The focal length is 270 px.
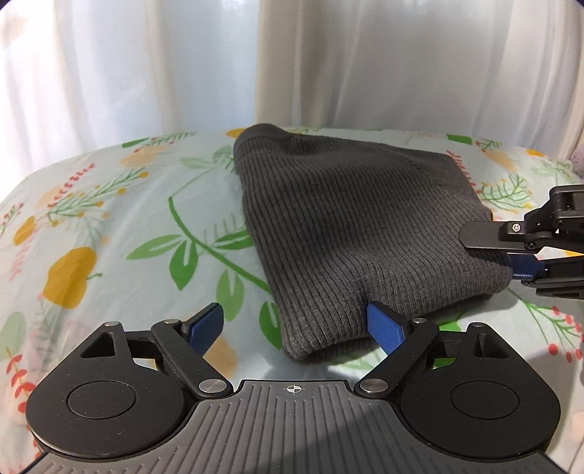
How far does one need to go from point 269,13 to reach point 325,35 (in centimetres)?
11.0

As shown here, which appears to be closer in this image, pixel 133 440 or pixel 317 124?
pixel 133 440

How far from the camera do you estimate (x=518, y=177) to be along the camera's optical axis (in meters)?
0.337

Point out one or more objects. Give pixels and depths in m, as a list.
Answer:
- pale flower-printed cloth (120, 226): 0.258 m
- white curtain (145, 62): 0.354 m

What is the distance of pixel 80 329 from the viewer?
0.545 feet

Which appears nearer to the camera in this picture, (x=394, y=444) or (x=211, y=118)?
(x=394, y=444)

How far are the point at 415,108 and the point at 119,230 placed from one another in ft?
1.813

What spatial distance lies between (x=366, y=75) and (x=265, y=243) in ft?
1.363

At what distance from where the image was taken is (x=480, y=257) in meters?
0.159

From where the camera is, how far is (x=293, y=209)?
19.2cm

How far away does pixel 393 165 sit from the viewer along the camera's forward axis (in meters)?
0.233

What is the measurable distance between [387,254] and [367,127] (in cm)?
41.1

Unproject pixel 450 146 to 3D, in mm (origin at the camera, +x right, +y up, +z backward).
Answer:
(277, 166, -402)

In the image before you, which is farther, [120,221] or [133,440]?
[120,221]

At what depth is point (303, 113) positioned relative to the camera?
1.503 feet

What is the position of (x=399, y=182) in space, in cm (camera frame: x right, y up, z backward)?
(9.0, 5.0, -21.7)

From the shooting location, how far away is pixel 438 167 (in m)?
0.242

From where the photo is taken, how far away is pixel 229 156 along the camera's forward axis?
0.356 meters
